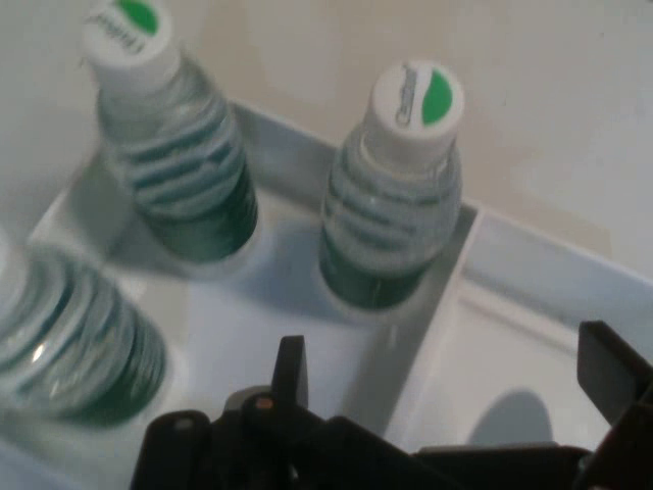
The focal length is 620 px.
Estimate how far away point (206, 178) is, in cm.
26.8
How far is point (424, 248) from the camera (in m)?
0.272
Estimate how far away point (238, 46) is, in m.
0.445
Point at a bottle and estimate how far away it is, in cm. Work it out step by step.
Pixel: (394, 193)
Endpoints: (329, 177), (460, 193)
Size in pixels = sqrt((460 - 329)**2 + (193 - 177)**2) = 132 px
True size ~ 5.5 cm
Distance from the camera = focal length * true size / size in pixels = 620 * 5.5 / 132 = 25.8 cm
